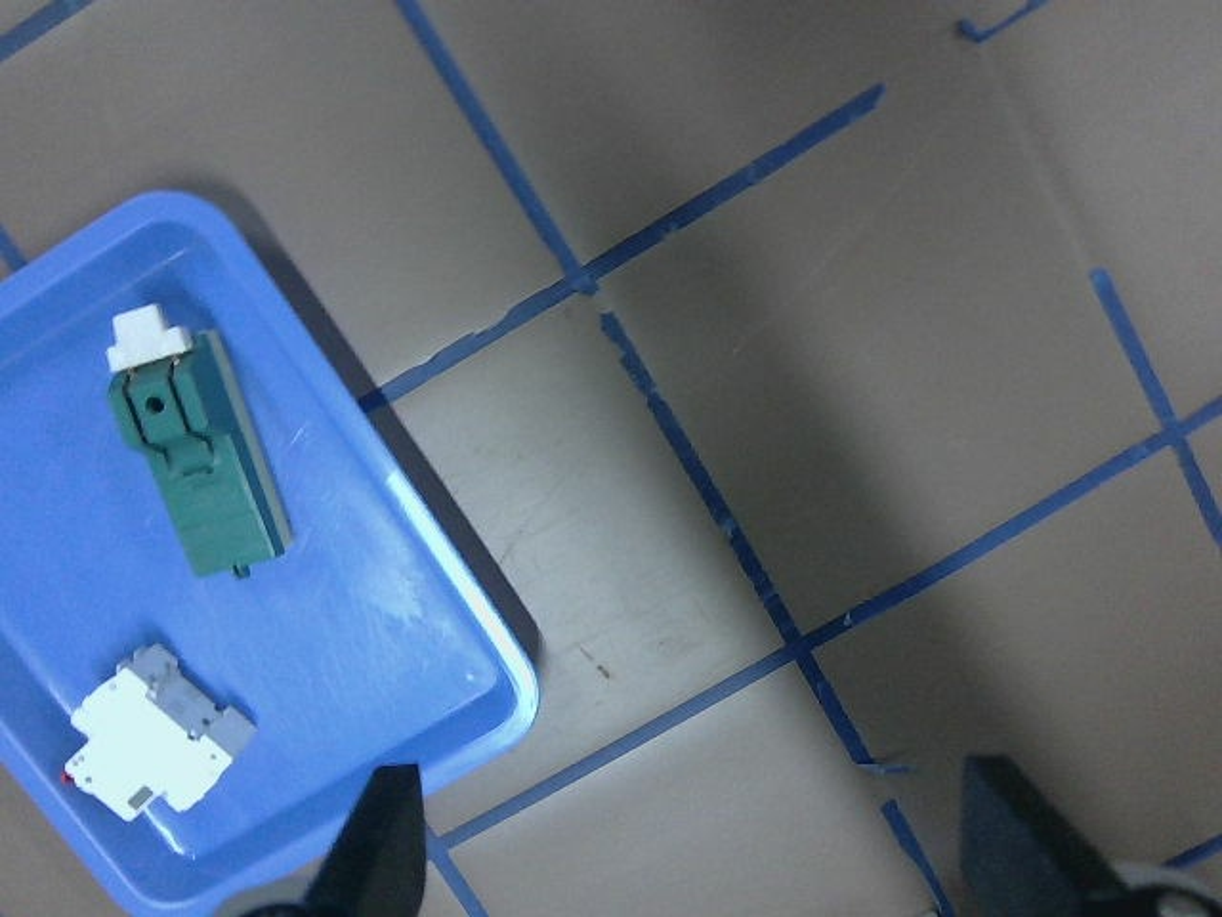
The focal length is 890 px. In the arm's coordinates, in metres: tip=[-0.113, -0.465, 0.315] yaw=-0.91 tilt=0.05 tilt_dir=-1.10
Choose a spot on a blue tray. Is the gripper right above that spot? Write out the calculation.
Blue tray: pixel (411, 574)
Where the gripper would land: (612, 495)
Error right in the image ≈ -0.109 m
Error up in the image ≈ -0.039 m
Image right, in the arm's axes = (cos(yaw), sin(yaw)) = (cos(-0.91), sin(-0.91)) = (0.614, -0.790)
Image up, in the arm's axes = (-sin(yaw), cos(yaw)) = (0.790, 0.614)
Move = error right × image right + error up × image up = -0.109 × (0.614, -0.790) + (-0.039) × (0.790, 0.614) = (-0.098, 0.062) m
Goal = tip + move = (-0.113, -0.465) + (-0.098, 0.062) = (-0.211, -0.403) m
Length of the move = √((-0.098)² + 0.062²) = 0.116 m
Lined up (within 0.02 m)? 0.116 ≥ 0.02, so no
